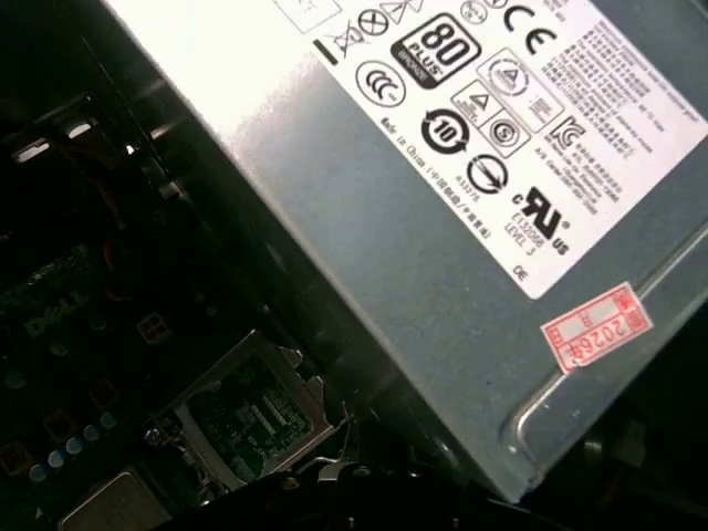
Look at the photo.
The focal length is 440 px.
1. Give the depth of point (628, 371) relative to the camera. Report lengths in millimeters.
57 millimeters
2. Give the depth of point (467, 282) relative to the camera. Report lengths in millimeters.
57 millimeters
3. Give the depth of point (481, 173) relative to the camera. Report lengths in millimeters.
60 millimeters
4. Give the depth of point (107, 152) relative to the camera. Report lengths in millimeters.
175 millimeters
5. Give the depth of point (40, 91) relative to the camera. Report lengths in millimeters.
146 millimeters
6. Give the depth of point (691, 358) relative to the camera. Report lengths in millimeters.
149 millimeters
